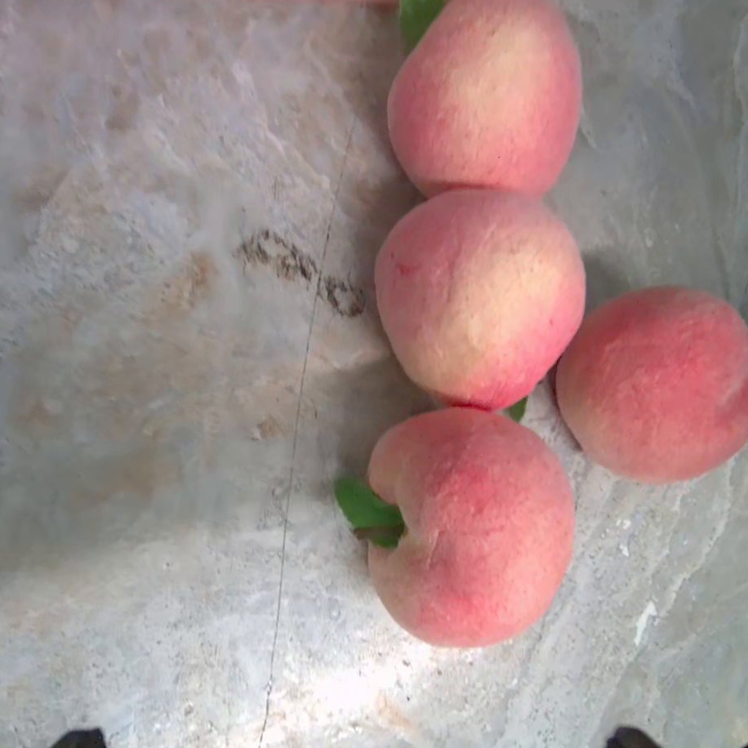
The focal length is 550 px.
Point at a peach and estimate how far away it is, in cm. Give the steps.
Position in the image: (481, 278)
Edge pixels: (397, 223), (556, 360)
Size in pixels = √((556 - 397)² + (360 - 223)²) = 210 px
Real size ≈ 7.4 cm
Depth = focal length × real size / size in pixels = 550 × 7.4 / 210 = 19.4 cm
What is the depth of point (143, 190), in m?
0.207
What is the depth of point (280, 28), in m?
0.229
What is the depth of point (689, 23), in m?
0.308
